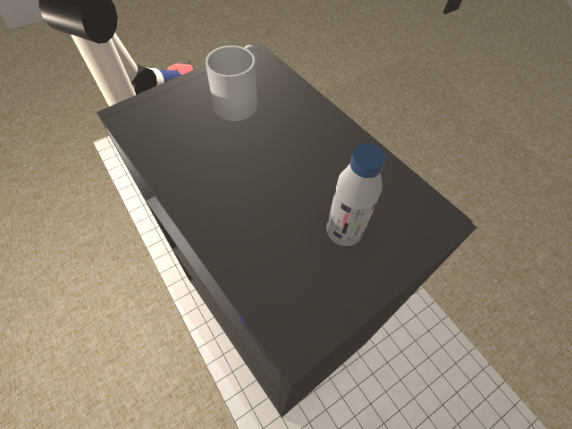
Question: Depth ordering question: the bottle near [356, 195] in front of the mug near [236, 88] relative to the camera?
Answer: yes

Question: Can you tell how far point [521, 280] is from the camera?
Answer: ~195.7 cm

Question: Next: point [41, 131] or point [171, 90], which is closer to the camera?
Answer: point [171, 90]

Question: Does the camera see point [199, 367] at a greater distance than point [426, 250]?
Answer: yes

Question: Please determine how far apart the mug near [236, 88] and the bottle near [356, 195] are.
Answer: ~24.5 cm

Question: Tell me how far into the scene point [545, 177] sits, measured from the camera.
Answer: ~232.8 cm

